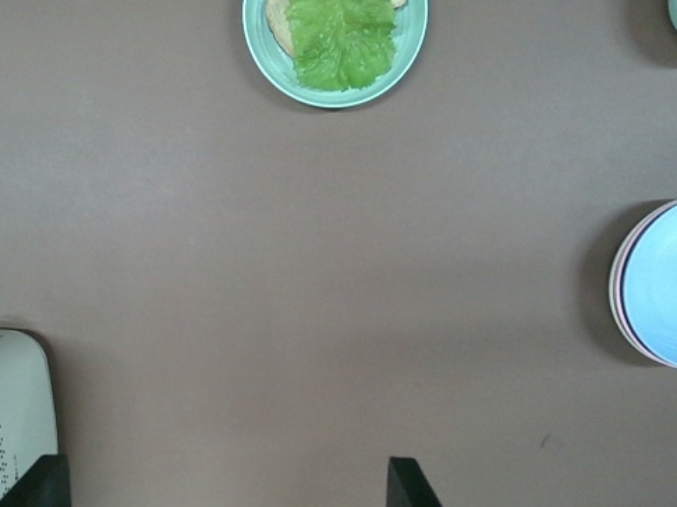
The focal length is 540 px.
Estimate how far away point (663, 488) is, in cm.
67.0
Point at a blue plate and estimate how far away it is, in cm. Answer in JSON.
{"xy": [670, 282], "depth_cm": 60.6}
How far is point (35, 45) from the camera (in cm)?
61.9
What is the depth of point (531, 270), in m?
0.639
